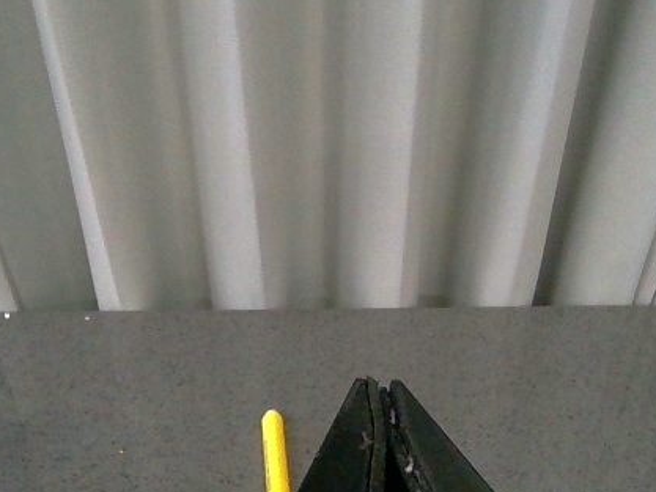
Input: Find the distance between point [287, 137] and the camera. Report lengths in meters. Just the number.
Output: 0.58
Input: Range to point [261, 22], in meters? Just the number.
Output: 0.51
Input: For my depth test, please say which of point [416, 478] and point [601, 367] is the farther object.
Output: point [601, 367]
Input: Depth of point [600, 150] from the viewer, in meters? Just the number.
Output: 0.58
